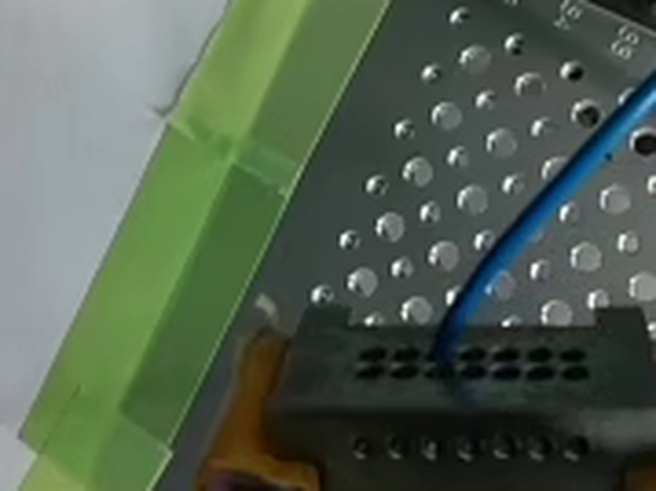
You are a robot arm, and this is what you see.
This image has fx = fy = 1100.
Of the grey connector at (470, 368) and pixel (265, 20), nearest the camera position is the grey connector at (470, 368).
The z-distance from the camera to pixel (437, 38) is 35.0 cm.
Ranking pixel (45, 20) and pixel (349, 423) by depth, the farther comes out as pixel (45, 20).
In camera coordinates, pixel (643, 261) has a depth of 32.7 cm.
